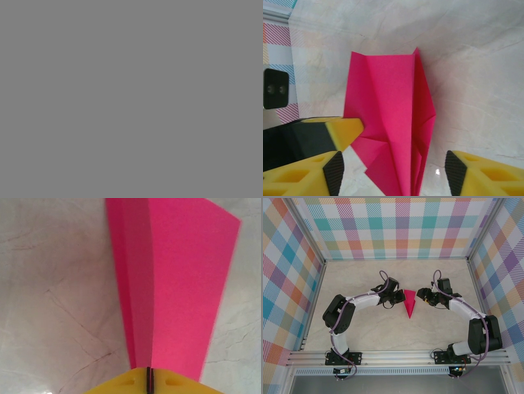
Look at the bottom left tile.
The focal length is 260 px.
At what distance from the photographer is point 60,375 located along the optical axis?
150mm

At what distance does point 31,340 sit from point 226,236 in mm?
184

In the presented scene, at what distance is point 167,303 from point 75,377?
8.4 centimetres

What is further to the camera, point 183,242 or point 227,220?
point 227,220

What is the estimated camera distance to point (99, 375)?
0.166 meters

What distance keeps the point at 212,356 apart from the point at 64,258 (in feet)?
0.557

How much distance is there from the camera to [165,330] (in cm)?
19.6

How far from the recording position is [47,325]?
14.1 centimetres

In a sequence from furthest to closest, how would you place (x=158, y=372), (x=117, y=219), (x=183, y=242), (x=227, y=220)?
(x=227, y=220) > (x=183, y=242) > (x=117, y=219) > (x=158, y=372)

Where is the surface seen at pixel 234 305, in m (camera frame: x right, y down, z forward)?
(0.105, 0.009, 0.253)

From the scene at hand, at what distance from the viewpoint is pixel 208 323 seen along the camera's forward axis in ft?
0.747

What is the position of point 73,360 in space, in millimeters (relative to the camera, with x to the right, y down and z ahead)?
(-33, 38, 154)

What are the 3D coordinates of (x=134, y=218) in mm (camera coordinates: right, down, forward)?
(3, -49, 159)

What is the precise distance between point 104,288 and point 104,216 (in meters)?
0.043

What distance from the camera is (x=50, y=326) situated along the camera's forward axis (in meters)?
0.143

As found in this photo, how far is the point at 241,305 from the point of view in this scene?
0.263 metres

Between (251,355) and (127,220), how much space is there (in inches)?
8.92

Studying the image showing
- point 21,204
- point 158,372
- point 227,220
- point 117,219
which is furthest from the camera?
point 227,220

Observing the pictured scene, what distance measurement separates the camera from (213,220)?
0.702 feet

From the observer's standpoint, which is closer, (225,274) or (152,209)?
(152,209)

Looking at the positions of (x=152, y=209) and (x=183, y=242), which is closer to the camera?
(x=152, y=209)

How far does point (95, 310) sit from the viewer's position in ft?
0.518

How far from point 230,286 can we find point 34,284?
0.602 feet
